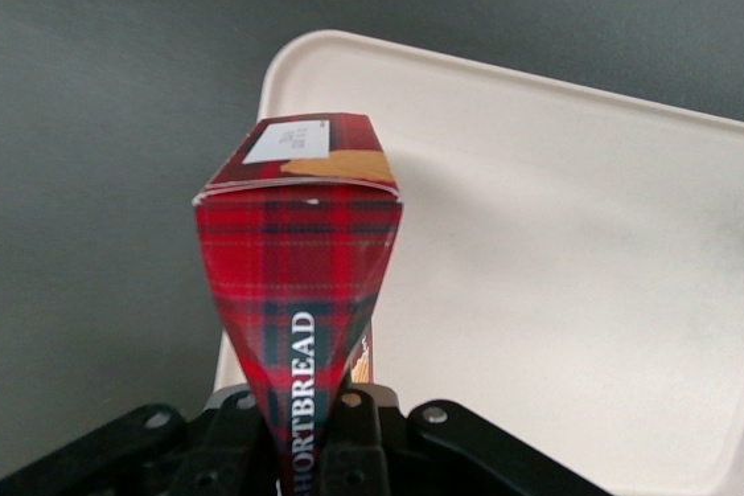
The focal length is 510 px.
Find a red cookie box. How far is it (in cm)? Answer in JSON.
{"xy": [303, 265], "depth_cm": 9.8}
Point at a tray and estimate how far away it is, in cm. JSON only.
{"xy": [553, 241], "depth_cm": 30.7}
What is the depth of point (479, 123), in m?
0.289
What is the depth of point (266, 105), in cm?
26.6
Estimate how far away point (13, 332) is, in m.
0.280
